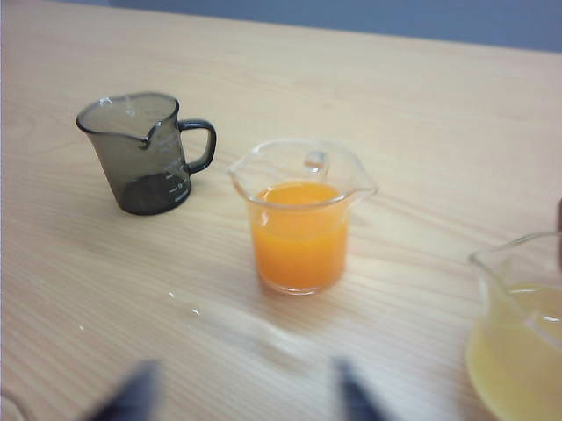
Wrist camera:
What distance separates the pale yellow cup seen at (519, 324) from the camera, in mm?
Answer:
173 mm
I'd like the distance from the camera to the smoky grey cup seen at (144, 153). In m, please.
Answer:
0.230 m
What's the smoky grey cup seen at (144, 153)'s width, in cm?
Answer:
6.9 cm
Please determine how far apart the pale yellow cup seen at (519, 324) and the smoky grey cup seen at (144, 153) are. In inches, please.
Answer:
8.2 in
